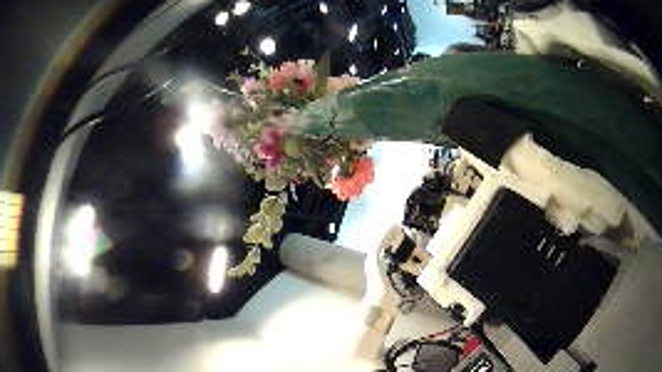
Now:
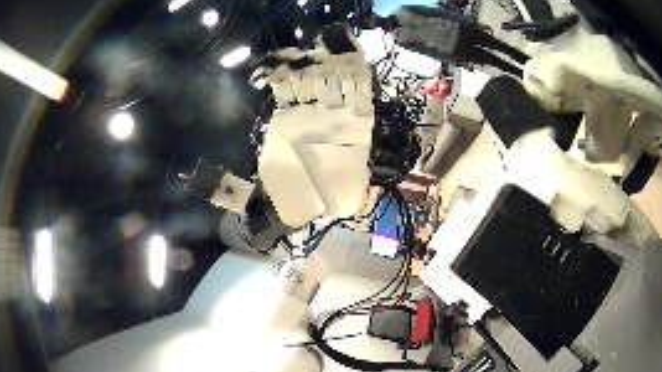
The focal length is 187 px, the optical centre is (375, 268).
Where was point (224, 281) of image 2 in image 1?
[280, 298]
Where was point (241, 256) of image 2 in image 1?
[299, 278]
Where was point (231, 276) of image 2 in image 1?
[288, 295]
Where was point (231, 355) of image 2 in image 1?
[277, 368]
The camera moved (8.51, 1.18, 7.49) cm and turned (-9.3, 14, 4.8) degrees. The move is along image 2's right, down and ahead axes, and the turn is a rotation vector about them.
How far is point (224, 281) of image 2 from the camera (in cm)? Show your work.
In image 1: (280, 298)
Lens distortion: too large to triangulate
Depth by eye ~ 194.0 cm
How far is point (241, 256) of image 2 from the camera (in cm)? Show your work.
In image 1: (299, 278)
Lens distortion: too large to triangulate
Depth by eye ~ 233.5 cm
